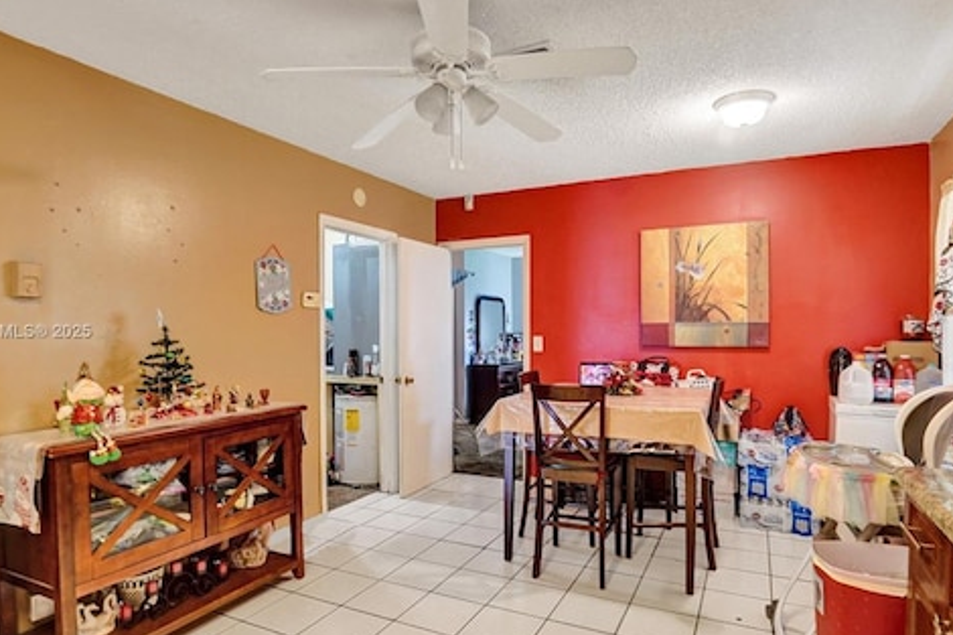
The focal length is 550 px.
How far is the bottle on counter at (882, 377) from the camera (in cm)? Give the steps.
Edges: (882, 353), (884, 402)
Actual span ≈ 30.2 cm
Span in the image = √((884 − 882)² + (402 − 353)²) = 49 px
Distance = focal length × actual span ÷ span in the image = 550 × 30.2 ÷ 49 = 339.0 cm
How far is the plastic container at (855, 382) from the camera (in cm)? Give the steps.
Edges: (856, 360), (856, 404)
Actual span ≈ 26.8 cm
Span in the image = 404 − 360 = 44 px
Distance = focal length × actual span ÷ span in the image = 550 × 26.8 ÷ 44 = 335.0 cm
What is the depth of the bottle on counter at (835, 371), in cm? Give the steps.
Edges: (848, 349), (829, 393)
Actual span ≈ 32.9 cm
Span in the image = √((848 − 829)² + (393 − 349)²) = 48 px
Distance = focal length × actual span ÷ span in the image = 550 × 32.9 ÷ 48 = 377.0 cm
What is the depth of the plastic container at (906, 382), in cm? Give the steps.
Edges: (905, 355), (903, 403)
Actual span ≈ 29.4 cm
Span in the image = √((905 − 903)² + (403 − 355)²) = 48 px
Distance = focal length × actual span ÷ span in the image = 550 × 29.4 ÷ 48 = 336.9 cm
